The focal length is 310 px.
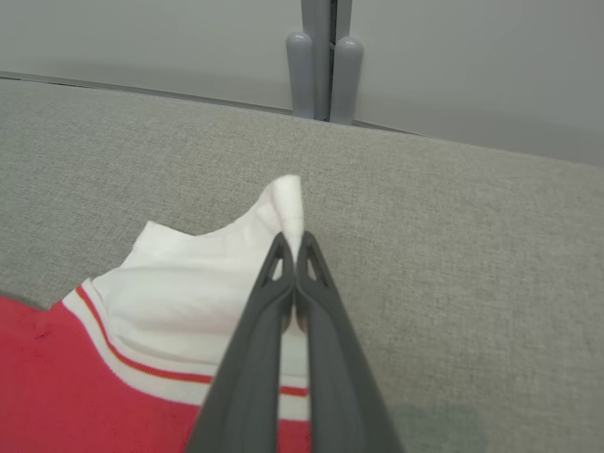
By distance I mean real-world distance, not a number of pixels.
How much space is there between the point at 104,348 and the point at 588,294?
26.5 centimetres

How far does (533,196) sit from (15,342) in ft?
1.055

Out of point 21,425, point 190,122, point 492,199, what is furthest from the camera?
point 190,122

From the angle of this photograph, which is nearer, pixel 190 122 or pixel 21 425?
pixel 21 425

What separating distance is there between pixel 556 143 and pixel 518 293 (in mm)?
388

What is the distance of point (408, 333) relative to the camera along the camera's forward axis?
0.160 meters

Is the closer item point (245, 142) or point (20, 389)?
point (20, 389)

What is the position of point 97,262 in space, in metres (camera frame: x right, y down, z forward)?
(-0.122, 0.021, 0.178)

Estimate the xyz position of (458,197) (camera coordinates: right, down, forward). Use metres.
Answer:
(0.101, -0.019, 0.198)

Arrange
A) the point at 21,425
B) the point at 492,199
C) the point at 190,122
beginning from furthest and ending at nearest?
the point at 190,122 > the point at 492,199 > the point at 21,425

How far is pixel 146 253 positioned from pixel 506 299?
0.203 m

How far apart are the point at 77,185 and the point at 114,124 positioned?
5.8 centimetres

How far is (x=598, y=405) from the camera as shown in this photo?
0.146m

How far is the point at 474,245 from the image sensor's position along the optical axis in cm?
18.3

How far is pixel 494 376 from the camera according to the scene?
152mm

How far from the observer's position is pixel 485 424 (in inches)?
5.65

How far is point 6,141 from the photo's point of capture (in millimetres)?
226

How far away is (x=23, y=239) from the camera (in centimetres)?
18.6

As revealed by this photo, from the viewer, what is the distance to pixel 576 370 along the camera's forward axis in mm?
153

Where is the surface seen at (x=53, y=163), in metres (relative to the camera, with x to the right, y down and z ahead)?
(-0.180, -0.045, 0.213)

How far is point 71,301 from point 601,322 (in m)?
0.293

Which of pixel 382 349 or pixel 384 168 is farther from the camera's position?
pixel 384 168

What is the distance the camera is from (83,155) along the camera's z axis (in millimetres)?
217
